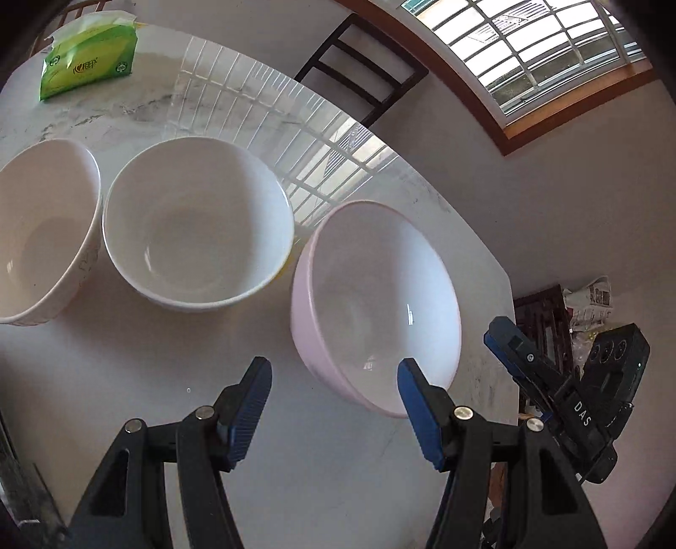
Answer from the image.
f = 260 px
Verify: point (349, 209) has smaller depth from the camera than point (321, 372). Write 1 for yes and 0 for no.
0
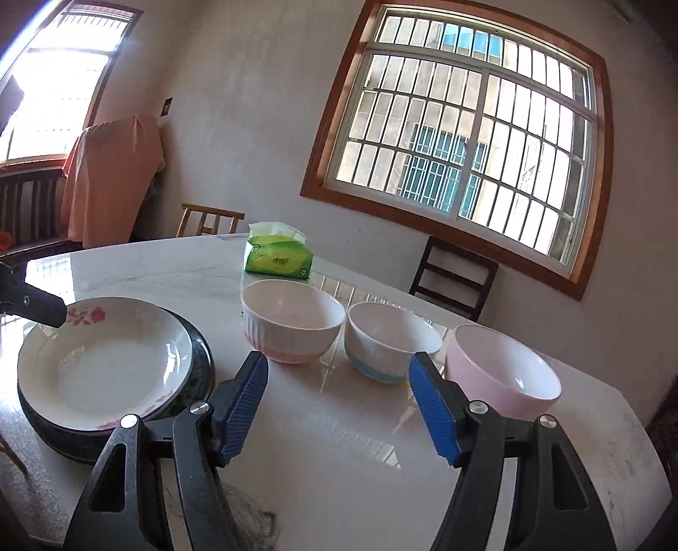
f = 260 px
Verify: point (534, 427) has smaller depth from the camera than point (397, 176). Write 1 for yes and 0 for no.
1
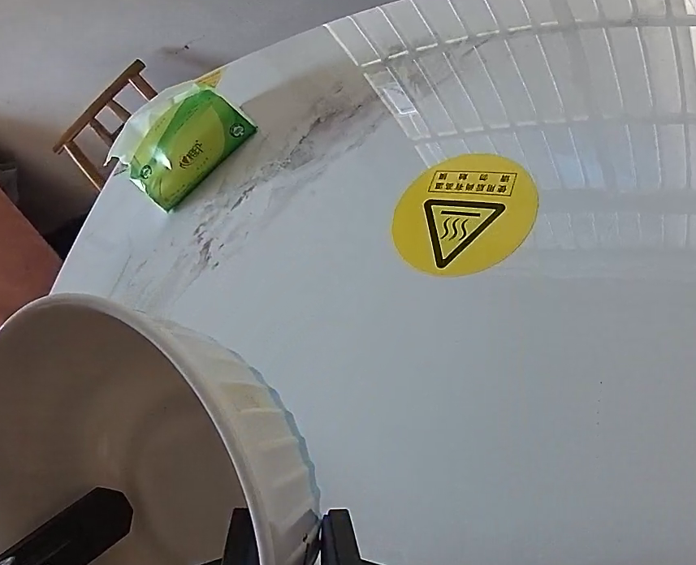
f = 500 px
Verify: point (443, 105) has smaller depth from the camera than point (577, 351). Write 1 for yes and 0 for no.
0
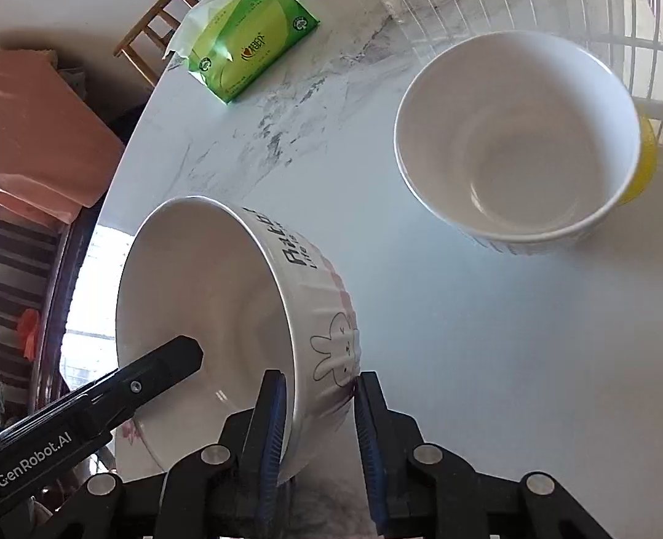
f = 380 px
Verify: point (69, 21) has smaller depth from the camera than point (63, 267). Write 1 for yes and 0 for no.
1
